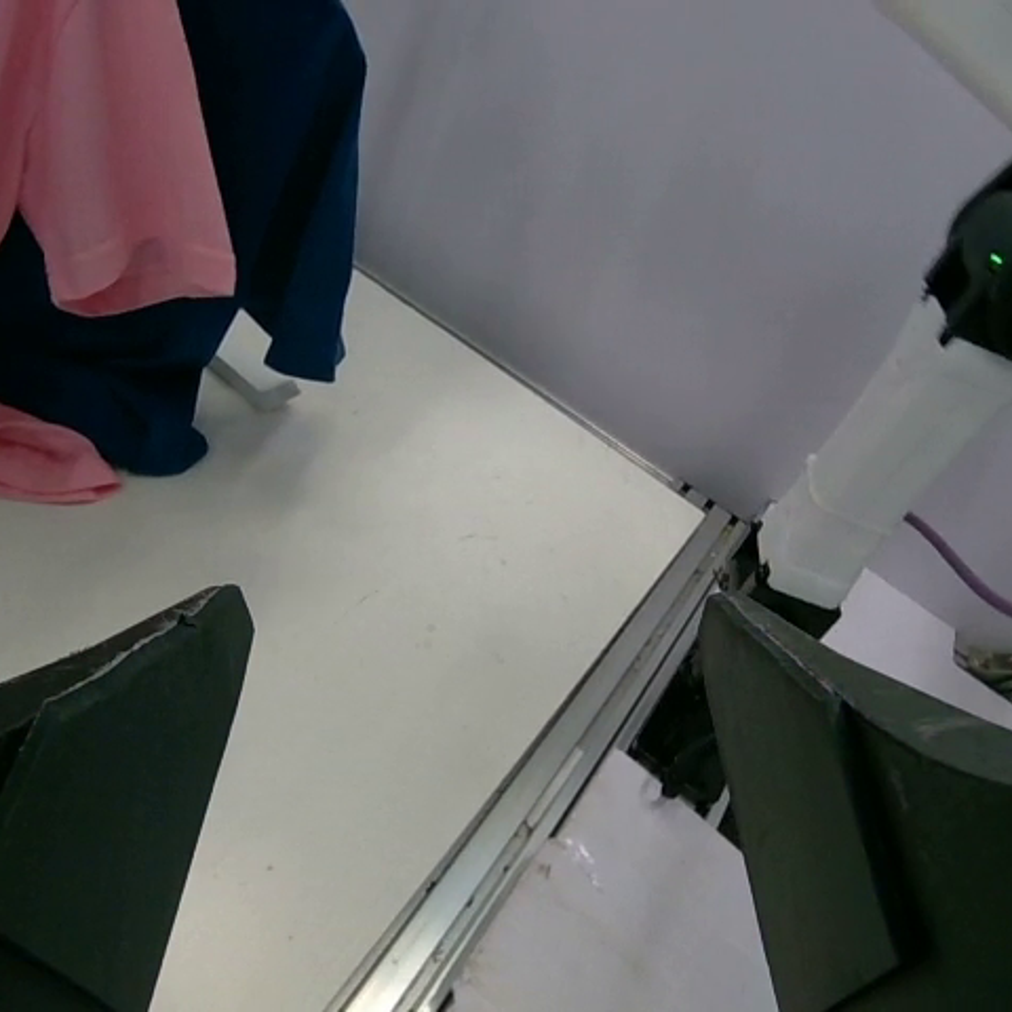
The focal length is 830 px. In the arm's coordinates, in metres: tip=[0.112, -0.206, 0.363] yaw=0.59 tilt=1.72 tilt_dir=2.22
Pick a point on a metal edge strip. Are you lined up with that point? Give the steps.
Metal edge strip: at (401, 975)
Where the gripper would land if lowered vertically: below the picture
Error right in the picture ≈ 0.086 m
Error up in the picture ≈ 0.063 m
Picture right, in the arm's axes = (cos(yaw), sin(yaw)) = (cos(0.59), sin(0.59)) = (0.831, 0.556)
Picture up, in the arm's axes = (-sin(yaw), cos(yaw)) = (-0.556, 0.831)
Move = error right * picture right + error up * picture up = 0.086 * (0.831, 0.556) + 0.063 * (-0.556, 0.831) = (0.036, 0.100) m
Goal = tip + move = (0.112, -0.206) + (0.036, 0.100) = (0.148, -0.106) m
Distance to move = sqrt(0.036^2 + 0.100^2) = 0.106 m
Lined up (within 0.02 m)? 0.106 >= 0.02, so no
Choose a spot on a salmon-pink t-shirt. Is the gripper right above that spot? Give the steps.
Salmon-pink t-shirt: at (55, 110)
Where the gripper would land if lowered vertically: below the picture
Error right in the picture ≈ -0.206 m
Error up in the picture ≈ 0.355 m
Picture right, in the arm's axes = (cos(yaw), sin(yaw)) = (cos(0.59), sin(0.59)) = (0.831, 0.556)
Picture up, in the arm's axes = (-sin(yaw), cos(yaw)) = (-0.556, 0.831)
Move = error right * picture right + error up * picture up = -0.206 * (0.831, 0.556) + 0.355 * (-0.556, 0.831) = (-0.369, 0.180) m
Goal = tip + move = (0.112, -0.206) + (-0.369, 0.180) = (-0.257, -0.026) m
Distance to move = sqrt((-0.369)^2 + 0.180^2) = 0.411 m
Lined up (within 0.02 m)? 0.411 >= 0.02, so no
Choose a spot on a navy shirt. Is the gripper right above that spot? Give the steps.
Navy shirt: at (279, 68)
Where the gripper would land if lowered vertically: below the picture
Error right in the picture ≈ -0.112 m
Error up in the picture ≈ 0.425 m
Picture right, in the arm's axes = (cos(yaw), sin(yaw)) = (cos(0.59), sin(0.59)) = (0.831, 0.556)
Picture up, in the arm's axes = (-sin(yaw), cos(yaw)) = (-0.556, 0.831)
Move = error right * picture right + error up * picture up = -0.112 * (0.831, 0.556) + 0.425 * (-0.556, 0.831) = (-0.329, 0.291) m
Goal = tip + move = (0.112, -0.206) + (-0.329, 0.291) = (-0.217, 0.085) m
Distance to move = sqrt((-0.329)^2 + 0.291^2) = 0.439 m
Lined up (within 0.02 m)? 0.439 >= 0.02, so no
